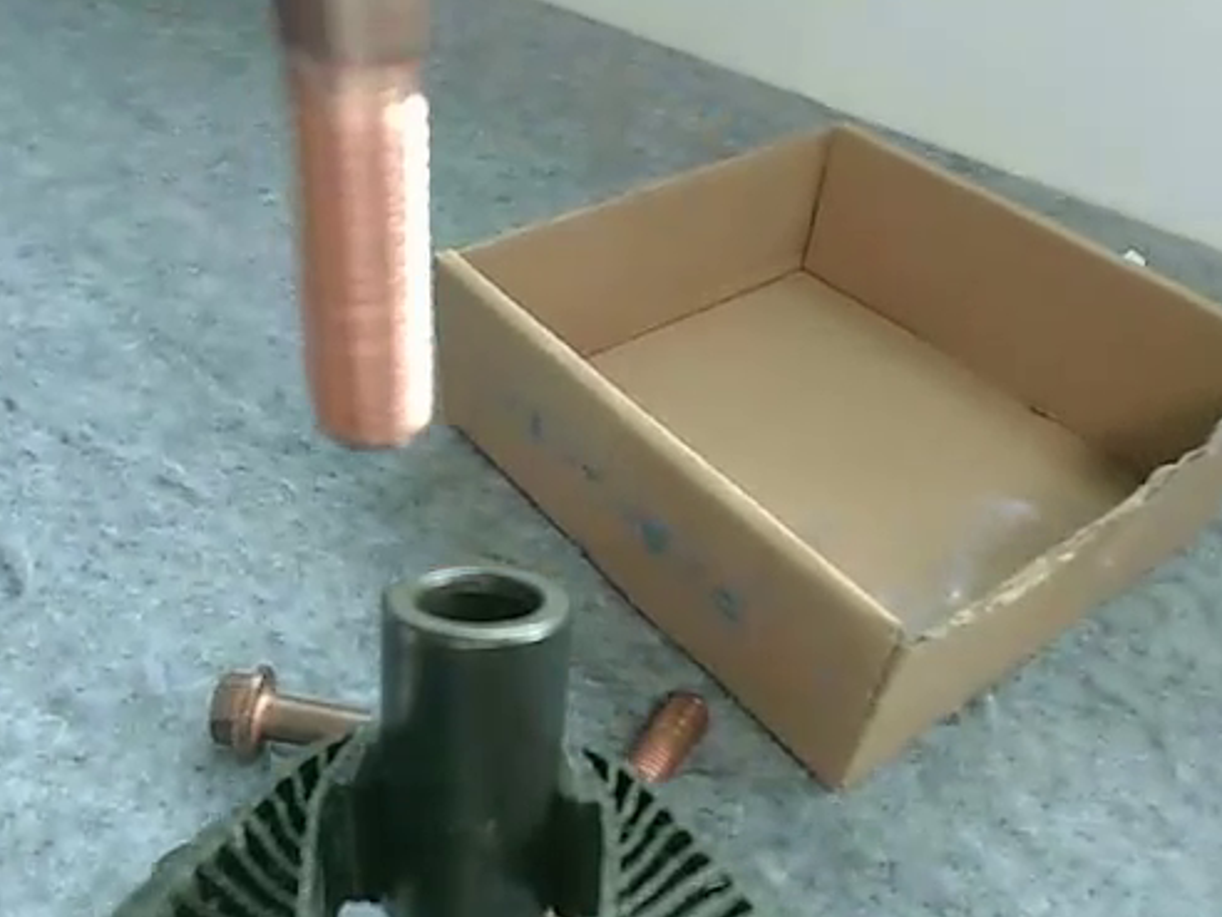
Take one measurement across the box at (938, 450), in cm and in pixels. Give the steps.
Physical size ≈ 16.0 cm
Opposite edges: (654, 185), (1099, 600)
Size in the image = √((1099 - 654)² + (600 - 185)²) = 608 px
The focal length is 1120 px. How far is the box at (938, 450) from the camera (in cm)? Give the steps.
Distance from the camera = focal length · physical size / size in the image = 1120 · 16.0 / 608 = 29.5 cm
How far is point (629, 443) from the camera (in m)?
0.236
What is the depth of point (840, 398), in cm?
32.6
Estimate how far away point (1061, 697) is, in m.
0.255
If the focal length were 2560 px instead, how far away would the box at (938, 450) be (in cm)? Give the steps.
Distance from the camera = focal length · physical size / size in the image = 2560 · 16.0 / 608 = 67.4 cm
